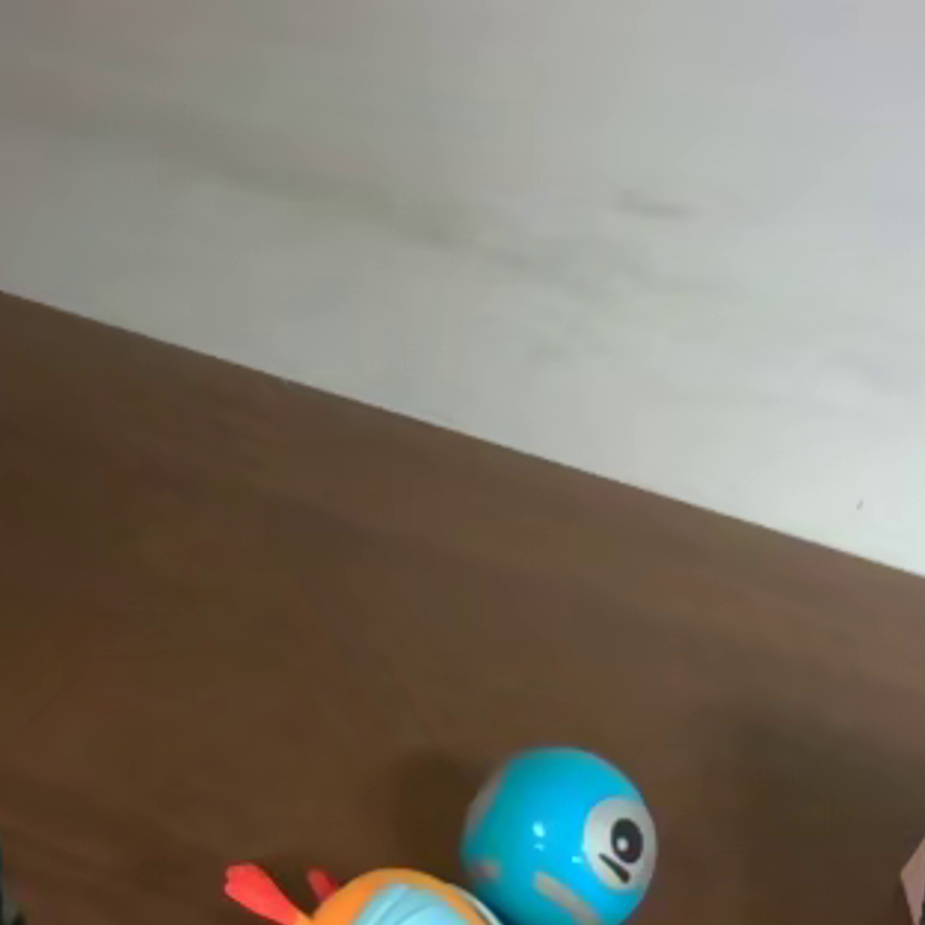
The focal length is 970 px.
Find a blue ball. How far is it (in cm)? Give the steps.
Location: (558, 828)
Opposite edges: (485, 789), (637, 903)
Apparent span = √((637 − 485)² + (903 − 789)²) = 190 px
Actual span ≈ 5.3 cm
Depth = focal length × actual span ÷ apparent span = 970 × 5.3 ÷ 190 = 27.1 cm
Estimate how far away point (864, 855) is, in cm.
36.9
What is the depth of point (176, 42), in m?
0.581
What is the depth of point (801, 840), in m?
0.370
